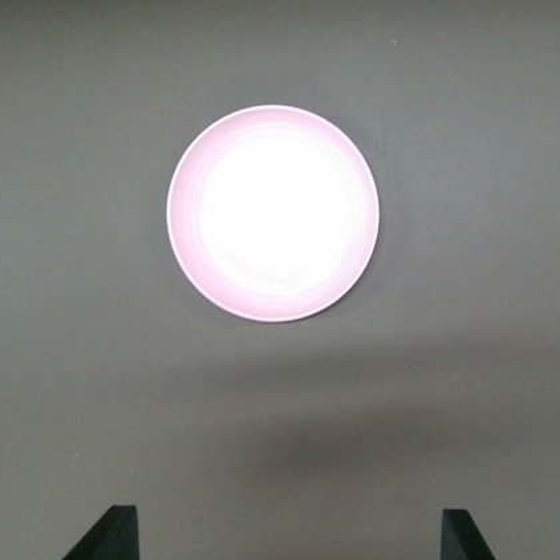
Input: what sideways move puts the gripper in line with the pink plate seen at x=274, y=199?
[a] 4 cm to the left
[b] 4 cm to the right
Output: [a] 4 cm to the left
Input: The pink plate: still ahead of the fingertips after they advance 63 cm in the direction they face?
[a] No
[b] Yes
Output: [a] No
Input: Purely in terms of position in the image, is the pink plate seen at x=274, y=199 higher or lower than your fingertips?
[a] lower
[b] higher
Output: [b] higher
